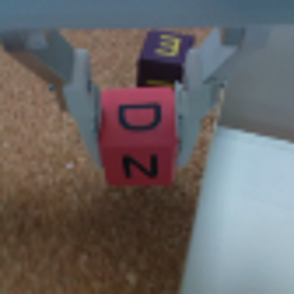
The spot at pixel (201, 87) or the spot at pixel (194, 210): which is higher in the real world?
the spot at pixel (201, 87)
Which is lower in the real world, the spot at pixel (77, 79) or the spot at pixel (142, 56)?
the spot at pixel (142, 56)
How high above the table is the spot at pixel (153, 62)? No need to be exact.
3 cm
